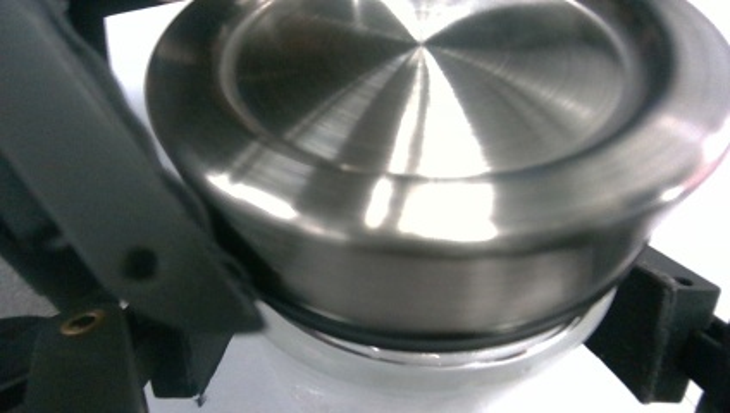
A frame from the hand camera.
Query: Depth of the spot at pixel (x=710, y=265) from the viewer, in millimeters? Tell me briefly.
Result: The spot at pixel (x=710, y=265) sits 173 millimeters from the camera.
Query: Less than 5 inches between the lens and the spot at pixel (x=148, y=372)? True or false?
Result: true
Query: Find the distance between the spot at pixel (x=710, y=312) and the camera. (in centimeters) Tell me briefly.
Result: The distance from the camera to the spot at pixel (x=710, y=312) is 6.7 centimeters.
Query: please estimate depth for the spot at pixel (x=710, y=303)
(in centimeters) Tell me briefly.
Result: The camera is separated from the spot at pixel (x=710, y=303) by 6.7 centimeters.
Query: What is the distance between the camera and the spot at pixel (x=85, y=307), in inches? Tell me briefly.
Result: The spot at pixel (x=85, y=307) has a depth from the camera of 2.5 inches.
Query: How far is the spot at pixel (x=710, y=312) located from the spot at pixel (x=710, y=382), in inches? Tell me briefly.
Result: distance from the spot at pixel (x=710, y=312) to the spot at pixel (x=710, y=382) is roughly 0.5 inches
